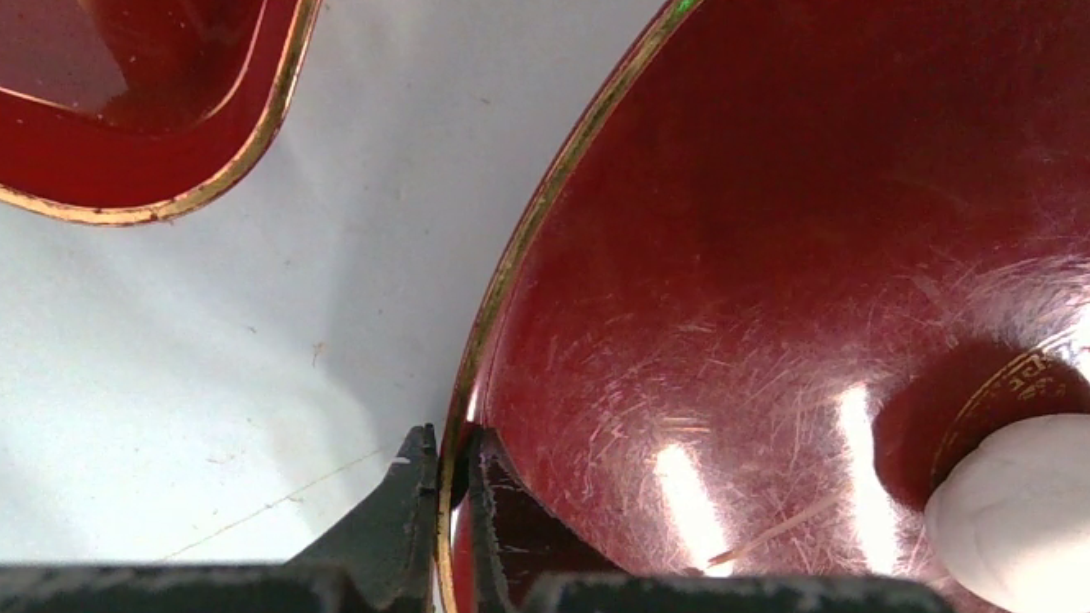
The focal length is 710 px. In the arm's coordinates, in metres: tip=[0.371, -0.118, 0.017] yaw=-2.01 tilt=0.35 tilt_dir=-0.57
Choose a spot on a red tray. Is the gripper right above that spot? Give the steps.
Red tray: at (71, 82)
Where the gripper would land: (457, 430)
Gap right in the picture ≈ -0.061 m
Gap up in the picture ≈ 0.073 m
Picture right, in the arm's axes = (cos(yaw), sin(yaw)) = (cos(-2.01), sin(-2.01)) = (-0.425, -0.905)
Picture up, in the arm's axes = (-sin(yaw), cos(yaw)) = (0.905, -0.425)
Move = gap right × picture right + gap up × picture up = -0.061 × (-0.425, -0.905) + 0.073 × (0.905, -0.425) = (0.092, 0.024) m
New position = tip + move = (0.371, -0.118) + (0.092, 0.024) = (0.463, -0.094) m
Length of the move = √(0.092² + 0.024²) = 0.095 m
Lined up (within 0.02 m)? 0.095 ≥ 0.02, so no
